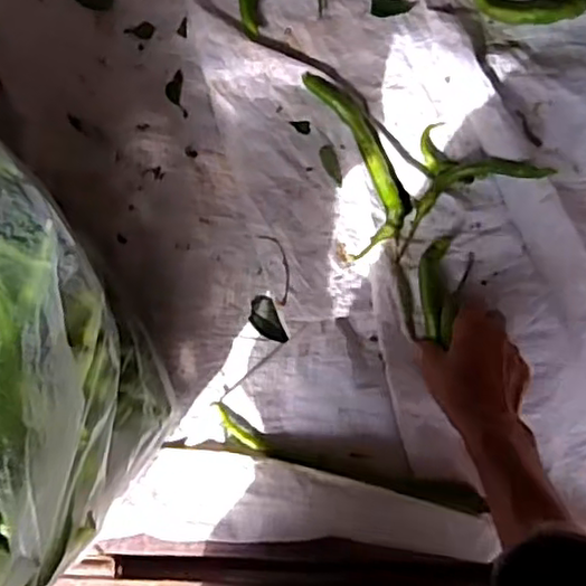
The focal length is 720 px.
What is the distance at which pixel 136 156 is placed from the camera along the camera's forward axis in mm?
672

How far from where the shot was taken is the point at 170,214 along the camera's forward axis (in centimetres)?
67.0

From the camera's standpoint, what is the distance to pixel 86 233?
70.1 centimetres

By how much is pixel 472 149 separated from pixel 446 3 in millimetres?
144

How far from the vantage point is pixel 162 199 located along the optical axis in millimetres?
670

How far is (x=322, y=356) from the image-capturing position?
66.3cm

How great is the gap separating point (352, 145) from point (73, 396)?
37.4cm

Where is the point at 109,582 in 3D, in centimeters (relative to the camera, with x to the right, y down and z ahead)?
(-17.0, 26.4, 70.1)

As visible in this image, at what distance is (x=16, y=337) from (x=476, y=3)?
52.9cm

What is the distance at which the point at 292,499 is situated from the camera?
2.111 feet

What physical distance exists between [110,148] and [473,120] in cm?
34.5

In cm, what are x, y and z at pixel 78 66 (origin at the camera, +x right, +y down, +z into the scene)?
(-20.9, -22.2, 68.3)

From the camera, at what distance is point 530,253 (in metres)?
0.659

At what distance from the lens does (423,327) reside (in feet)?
2.209

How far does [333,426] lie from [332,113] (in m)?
0.289

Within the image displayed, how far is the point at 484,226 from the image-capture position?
673 millimetres

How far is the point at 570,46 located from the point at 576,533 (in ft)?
1.427

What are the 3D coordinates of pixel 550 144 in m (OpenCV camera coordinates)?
(0.240, -0.139, 0.659)
